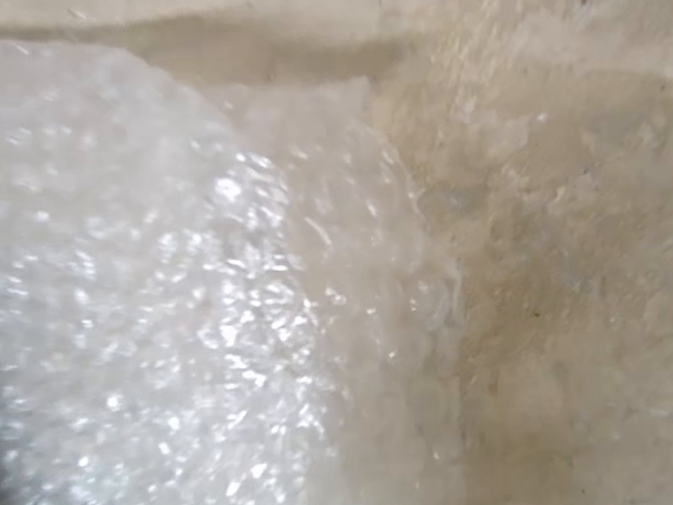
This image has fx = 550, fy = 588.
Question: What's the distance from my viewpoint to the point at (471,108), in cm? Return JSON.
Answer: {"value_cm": 13.1}

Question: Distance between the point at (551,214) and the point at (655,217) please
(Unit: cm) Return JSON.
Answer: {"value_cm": 2.2}

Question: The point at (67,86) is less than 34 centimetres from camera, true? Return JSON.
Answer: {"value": true}

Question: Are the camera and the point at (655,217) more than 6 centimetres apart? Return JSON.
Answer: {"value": true}

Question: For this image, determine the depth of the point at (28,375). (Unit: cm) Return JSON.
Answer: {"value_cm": 16.2}

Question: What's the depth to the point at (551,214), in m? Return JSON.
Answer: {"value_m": 0.125}

